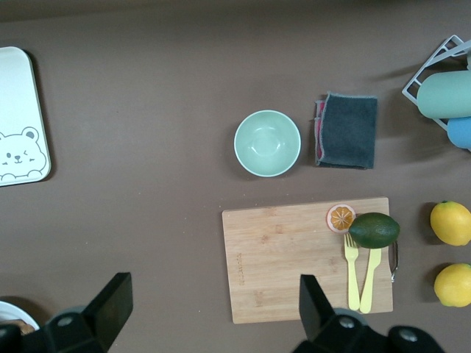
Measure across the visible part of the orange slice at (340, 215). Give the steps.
Real span ≈ 5.8 cm
Edge pixels: (333, 231), (346, 204)
Apparent span = √((346 − 333)² + (231 − 204)²) = 30 px
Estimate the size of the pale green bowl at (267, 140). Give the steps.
Real span ≈ 12.1 cm
Edge pixels: (267, 110), (267, 176)
Apparent span = 176 − 110 = 66 px
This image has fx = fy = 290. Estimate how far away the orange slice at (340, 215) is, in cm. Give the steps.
Depth = focal length × real span / apparent span = 290 × 5.8 / 30 = 56.1 cm
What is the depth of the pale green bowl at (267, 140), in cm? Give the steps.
Depth = focal length × real span / apparent span = 290 × 12.1 / 66 = 53.2 cm
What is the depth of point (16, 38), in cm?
56.4
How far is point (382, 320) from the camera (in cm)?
59.2
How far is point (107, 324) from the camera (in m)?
0.12
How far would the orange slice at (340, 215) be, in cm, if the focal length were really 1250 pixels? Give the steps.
Depth = focal length × real span / apparent span = 1250 × 5.8 / 30 = 241.7 cm
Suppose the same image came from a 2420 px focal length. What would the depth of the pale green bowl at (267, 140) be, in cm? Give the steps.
Depth = focal length × real span / apparent span = 2420 × 12.1 / 66 = 443.7 cm
